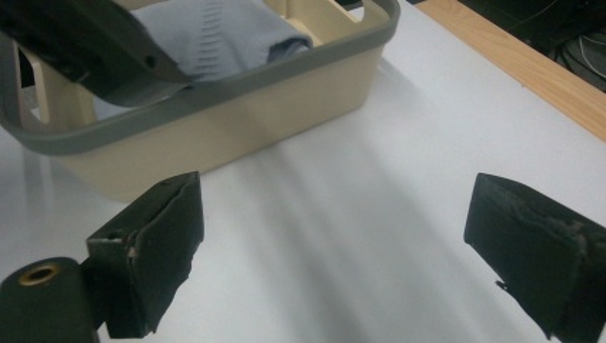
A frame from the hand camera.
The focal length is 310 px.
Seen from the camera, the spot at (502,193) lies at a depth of 8 centimeters.
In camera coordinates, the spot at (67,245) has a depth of 22 centimeters.
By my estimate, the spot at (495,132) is 28 centimeters from the camera.
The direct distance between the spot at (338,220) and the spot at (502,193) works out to 16 centimeters.
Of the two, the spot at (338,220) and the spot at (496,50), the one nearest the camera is the spot at (338,220).
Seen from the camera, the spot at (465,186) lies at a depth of 25 centimeters.
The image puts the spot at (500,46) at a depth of 38 centimeters.
